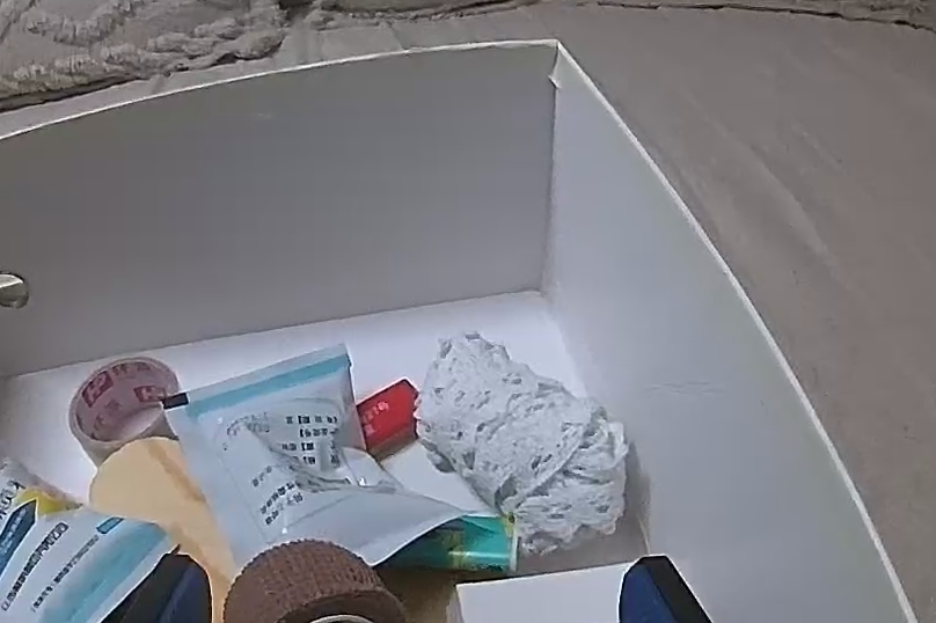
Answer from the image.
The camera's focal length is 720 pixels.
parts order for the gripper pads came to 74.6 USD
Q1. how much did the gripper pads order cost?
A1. 74.6 USD

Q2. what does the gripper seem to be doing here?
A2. picking or sorting items in a box

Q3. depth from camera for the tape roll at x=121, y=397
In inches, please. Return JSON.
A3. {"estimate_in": 9.6}

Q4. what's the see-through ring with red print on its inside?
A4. a roll of tape

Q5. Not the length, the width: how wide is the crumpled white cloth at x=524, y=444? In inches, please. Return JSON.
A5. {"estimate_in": 1.7}

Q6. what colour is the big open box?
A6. The box is white.

